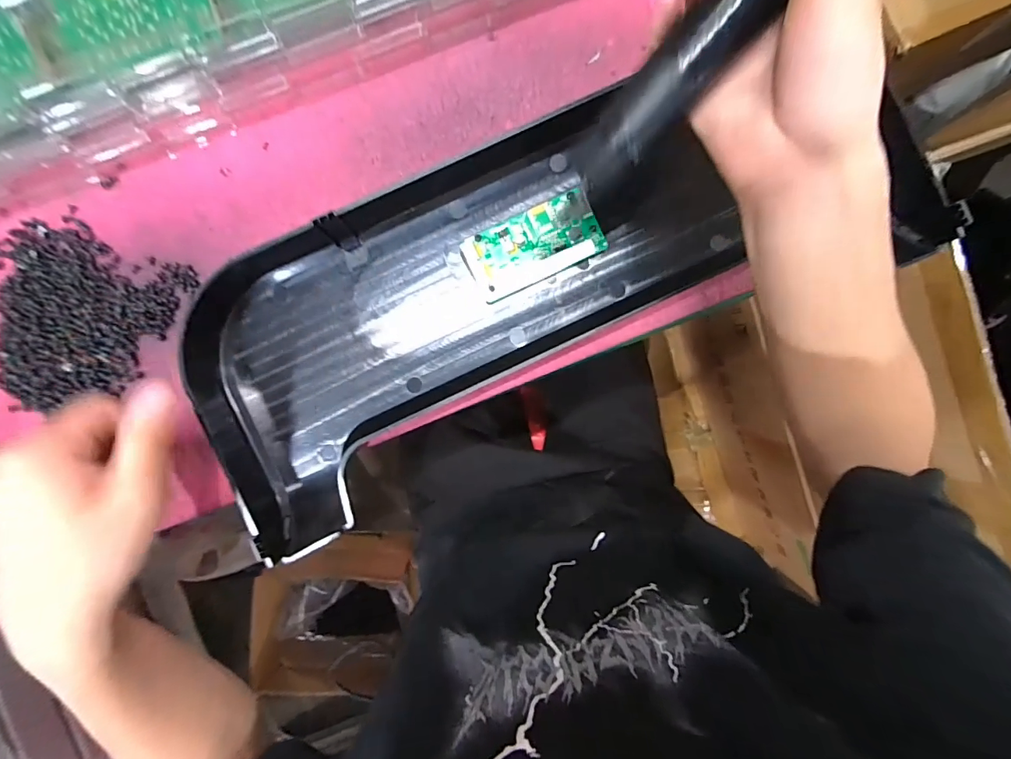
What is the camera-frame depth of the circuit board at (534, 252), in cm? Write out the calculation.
Opposite edges: (471, 277), (595, 217)
Physical size parallel to the image plane ≈ 9.8 cm
Size in the image = √((595 − 471)² + (277 − 217)²) = 138 px
Focal length ≈ 460 px
Distance = focal length × physical size ÷ size in the image = 460 × 9.8 ÷ 138 = 32.7 cm
